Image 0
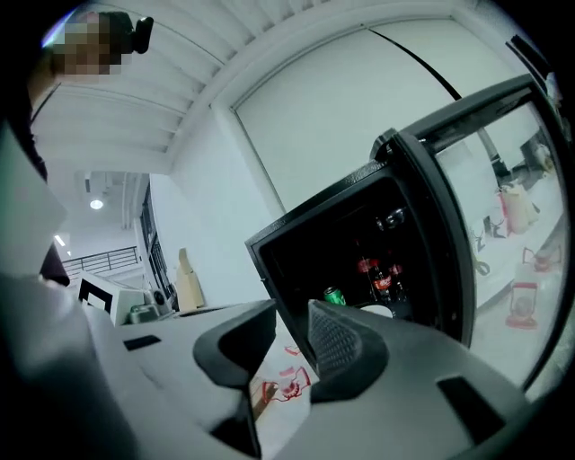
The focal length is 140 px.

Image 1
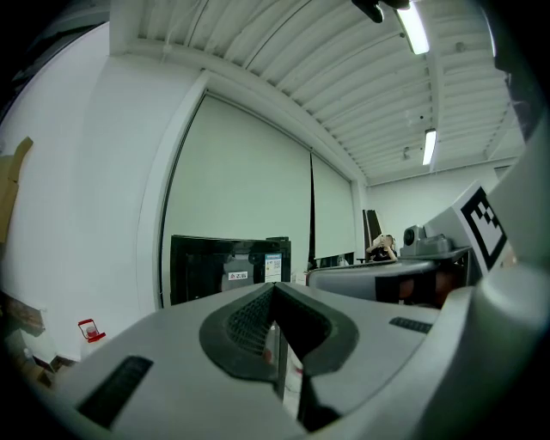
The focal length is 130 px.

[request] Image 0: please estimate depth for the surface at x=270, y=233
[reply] 300 mm
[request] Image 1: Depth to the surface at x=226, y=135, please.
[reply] 1152 mm
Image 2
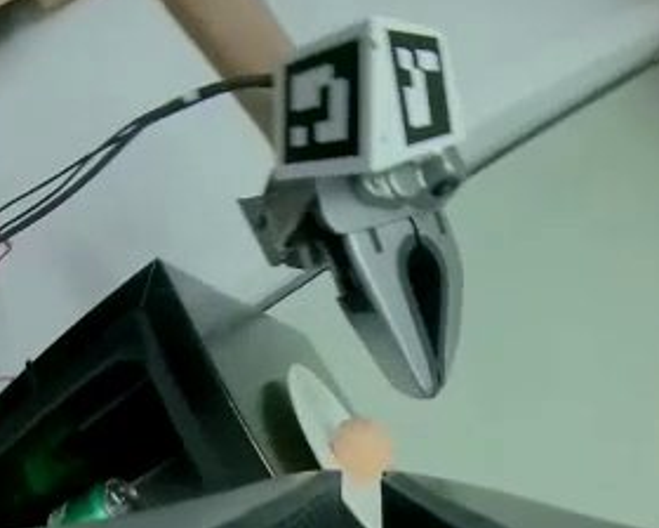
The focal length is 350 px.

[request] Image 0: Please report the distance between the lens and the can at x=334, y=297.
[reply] 417 mm
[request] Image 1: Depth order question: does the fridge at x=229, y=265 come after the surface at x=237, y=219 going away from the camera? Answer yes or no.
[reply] No
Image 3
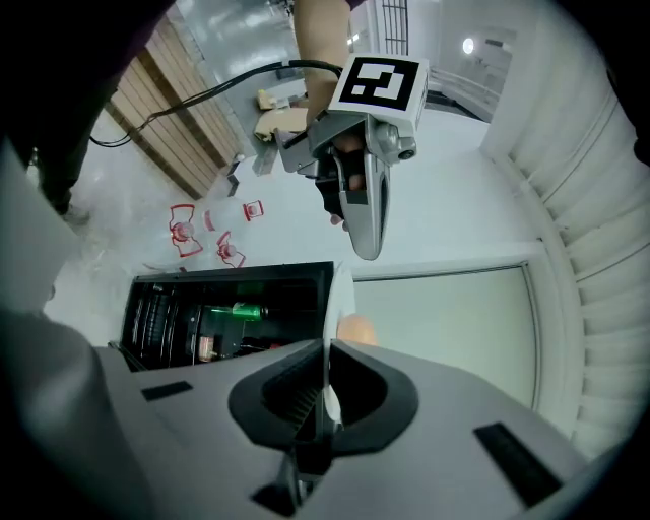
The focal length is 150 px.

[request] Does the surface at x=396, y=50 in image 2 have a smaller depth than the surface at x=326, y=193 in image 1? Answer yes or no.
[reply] Yes
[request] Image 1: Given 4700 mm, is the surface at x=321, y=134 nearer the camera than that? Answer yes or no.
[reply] Yes
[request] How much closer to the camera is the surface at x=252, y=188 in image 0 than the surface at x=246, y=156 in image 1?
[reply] 409 mm
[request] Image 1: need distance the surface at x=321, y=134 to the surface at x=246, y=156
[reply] 1545 mm
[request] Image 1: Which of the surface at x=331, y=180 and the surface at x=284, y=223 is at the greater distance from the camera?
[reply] The surface at x=331, y=180
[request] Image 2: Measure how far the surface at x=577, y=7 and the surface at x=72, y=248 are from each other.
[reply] 1518 mm
